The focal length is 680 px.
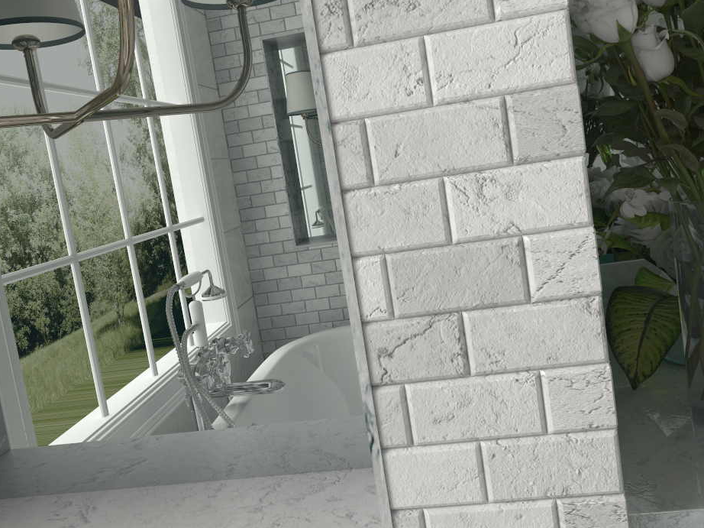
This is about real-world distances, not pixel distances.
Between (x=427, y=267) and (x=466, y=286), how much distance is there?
4 centimetres

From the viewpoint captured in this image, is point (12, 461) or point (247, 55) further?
point (12, 461)

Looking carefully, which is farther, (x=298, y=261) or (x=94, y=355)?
(x=94, y=355)

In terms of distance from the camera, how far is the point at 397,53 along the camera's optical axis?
0.63 m

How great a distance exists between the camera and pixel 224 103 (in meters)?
0.84

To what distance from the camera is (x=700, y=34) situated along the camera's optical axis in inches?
33.4

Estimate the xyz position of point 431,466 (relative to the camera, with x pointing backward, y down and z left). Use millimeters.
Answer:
(-697, 205, -81)

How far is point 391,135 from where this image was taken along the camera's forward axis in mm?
646

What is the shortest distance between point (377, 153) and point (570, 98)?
0.61 ft

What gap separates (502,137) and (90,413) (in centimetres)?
67

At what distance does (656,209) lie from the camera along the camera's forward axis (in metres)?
1.12

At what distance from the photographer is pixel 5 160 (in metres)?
0.89

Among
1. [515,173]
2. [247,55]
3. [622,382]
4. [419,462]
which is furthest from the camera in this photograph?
[622,382]

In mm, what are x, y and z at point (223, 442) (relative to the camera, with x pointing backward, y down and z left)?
(-921, 241, 174)

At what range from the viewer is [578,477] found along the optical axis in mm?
681

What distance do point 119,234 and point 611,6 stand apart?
0.66 meters

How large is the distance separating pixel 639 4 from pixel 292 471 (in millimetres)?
749

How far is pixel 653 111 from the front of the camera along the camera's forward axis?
2.61ft

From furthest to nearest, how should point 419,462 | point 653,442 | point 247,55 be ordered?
1. point 653,442
2. point 247,55
3. point 419,462

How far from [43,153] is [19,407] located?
1.18 feet

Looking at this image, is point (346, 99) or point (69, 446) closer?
point (346, 99)

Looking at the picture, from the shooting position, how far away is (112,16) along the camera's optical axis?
0.84 meters

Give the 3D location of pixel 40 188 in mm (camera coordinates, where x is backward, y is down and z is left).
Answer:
(-892, -101, 417)
